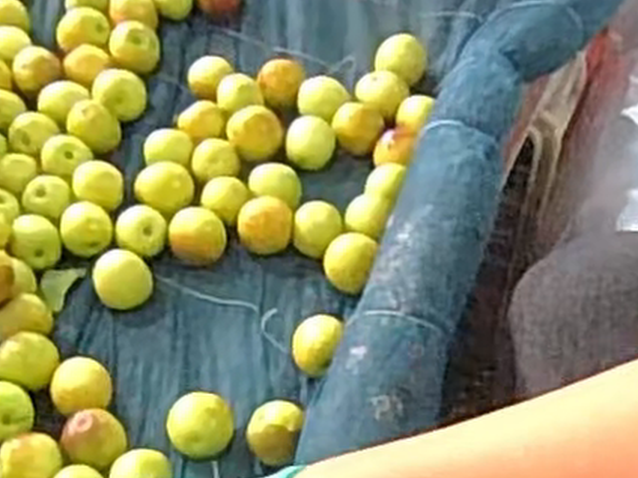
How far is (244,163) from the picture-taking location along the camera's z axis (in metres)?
0.706

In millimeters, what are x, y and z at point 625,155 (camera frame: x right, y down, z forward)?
(225, -60, 793)

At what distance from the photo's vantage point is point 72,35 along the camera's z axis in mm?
776

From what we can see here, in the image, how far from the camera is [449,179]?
611mm

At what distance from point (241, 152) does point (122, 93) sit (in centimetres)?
9.5

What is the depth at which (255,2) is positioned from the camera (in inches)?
31.44

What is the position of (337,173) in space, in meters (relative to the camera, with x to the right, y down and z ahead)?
(0.012, -0.042, 0.707)

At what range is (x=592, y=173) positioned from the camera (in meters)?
0.792

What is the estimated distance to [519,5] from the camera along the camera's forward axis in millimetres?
728

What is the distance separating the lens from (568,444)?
37.9 centimetres

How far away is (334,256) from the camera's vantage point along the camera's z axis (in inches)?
24.76

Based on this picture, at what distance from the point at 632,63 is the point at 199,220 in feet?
1.291

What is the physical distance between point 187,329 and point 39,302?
0.283ft

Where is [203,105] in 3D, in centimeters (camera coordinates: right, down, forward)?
(-7.7, -8.7, 72.0)

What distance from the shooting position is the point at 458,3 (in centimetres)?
78.6
